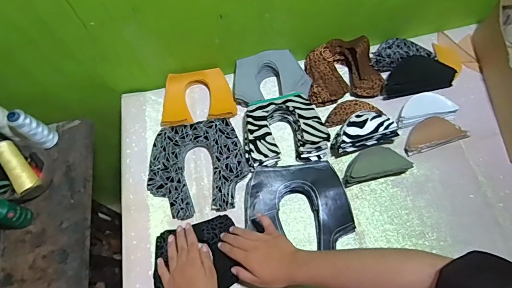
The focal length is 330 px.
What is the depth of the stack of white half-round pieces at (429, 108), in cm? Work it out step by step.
Edges: (396, 122), (455, 104)
Actual size: about 12.9 cm
Size in the image = sqrt((455 - 396)^2 + (122 - 104)^2) = 62 px
Depth = focal length * actual size / size in the image = 330 * 12.9 / 62 = 68.7 cm
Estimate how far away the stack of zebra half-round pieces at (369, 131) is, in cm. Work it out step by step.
Edges: (330, 146), (398, 127)
Actual size: about 13.9 cm
Size in the image = sqrt((398 - 330)^2 + (146 - 127)^2) = 71 px
Depth = focal length * actual size / size in the image = 330 * 13.9 / 71 = 64.6 cm
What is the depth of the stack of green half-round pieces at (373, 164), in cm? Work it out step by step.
Edges: (342, 180), (412, 162)
Actual size: about 14.0 cm
Size in the image = sqrt((412 - 342)^2 + (180 - 162)^2) = 72 px
Depth = focal length * actual size / size in the image = 330 * 14.0 / 72 = 64.2 cm
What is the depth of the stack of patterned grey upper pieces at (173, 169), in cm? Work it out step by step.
Edges: (148, 171), (249, 171)
Actual size: about 20.4 cm
Size in the image = 249 - 148 = 101 px
Depth = focal length * actual size / size in the image = 330 * 20.4 / 101 = 66.7 cm
